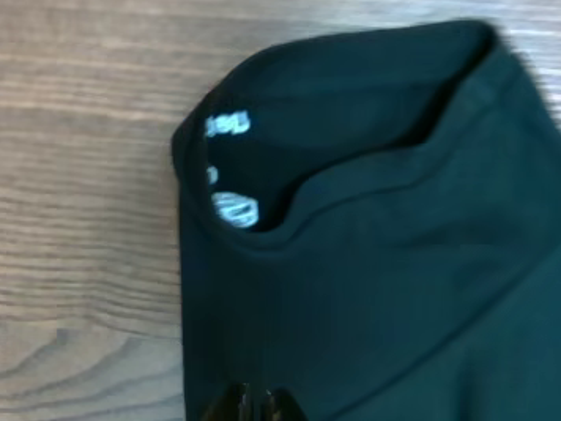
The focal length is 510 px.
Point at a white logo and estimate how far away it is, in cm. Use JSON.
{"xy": [235, 207], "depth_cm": 20.1}
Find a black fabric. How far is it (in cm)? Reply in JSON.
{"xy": [490, 298], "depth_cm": 20.2}
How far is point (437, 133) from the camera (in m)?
0.195
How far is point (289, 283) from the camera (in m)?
0.205
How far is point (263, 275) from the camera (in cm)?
20.5
